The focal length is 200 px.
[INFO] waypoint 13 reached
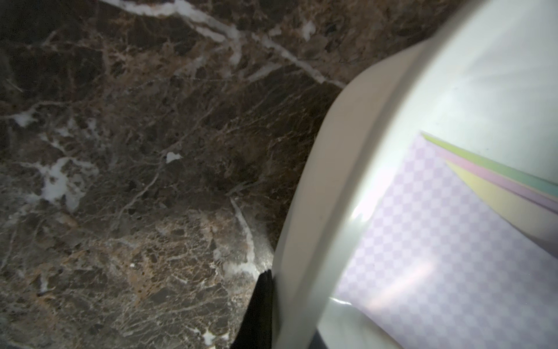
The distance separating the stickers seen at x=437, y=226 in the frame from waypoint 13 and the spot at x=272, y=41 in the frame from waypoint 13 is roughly fourteen centimetres.
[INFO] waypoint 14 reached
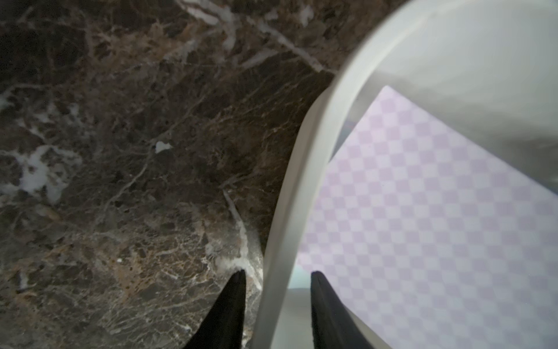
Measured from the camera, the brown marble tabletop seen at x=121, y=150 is ten centimetres away.
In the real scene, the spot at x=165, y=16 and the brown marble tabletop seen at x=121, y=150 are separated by seven centimetres, point to point.
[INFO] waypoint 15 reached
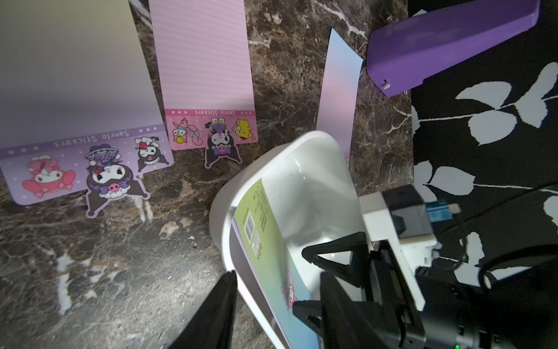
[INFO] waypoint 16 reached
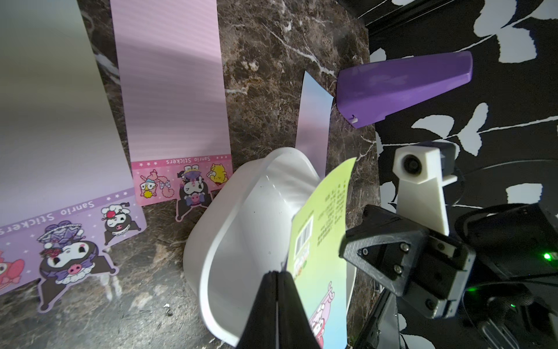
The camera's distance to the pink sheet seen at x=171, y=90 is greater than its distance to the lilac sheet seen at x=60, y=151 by five centimetres.
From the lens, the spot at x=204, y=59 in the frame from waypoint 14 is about ten centimetres away.
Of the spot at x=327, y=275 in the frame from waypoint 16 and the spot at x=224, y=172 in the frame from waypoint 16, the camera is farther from the spot at x=224, y=172 in the frame from waypoint 16.
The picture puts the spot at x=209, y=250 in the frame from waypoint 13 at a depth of twelve centimetres.
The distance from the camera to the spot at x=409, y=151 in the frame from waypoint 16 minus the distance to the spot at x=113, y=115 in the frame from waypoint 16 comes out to four centimetres.
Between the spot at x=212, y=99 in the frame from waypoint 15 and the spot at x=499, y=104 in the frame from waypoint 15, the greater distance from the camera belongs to the spot at x=499, y=104 in the frame from waypoint 15.
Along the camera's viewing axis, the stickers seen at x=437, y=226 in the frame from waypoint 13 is twelve centimetres out.
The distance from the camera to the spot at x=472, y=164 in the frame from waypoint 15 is fifty centimetres.
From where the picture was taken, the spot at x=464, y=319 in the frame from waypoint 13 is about thirteen centimetres away.
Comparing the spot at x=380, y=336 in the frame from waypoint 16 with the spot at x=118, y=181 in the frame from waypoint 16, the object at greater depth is the spot at x=380, y=336 in the frame from waypoint 16.
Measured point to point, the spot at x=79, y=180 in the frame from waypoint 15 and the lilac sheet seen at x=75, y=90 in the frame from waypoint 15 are six centimetres apart.
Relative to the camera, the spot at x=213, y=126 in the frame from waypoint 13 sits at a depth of eleven centimetres.
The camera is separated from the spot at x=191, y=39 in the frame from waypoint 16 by nineteen centimetres.
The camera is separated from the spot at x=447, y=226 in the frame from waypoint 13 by twelve centimetres.
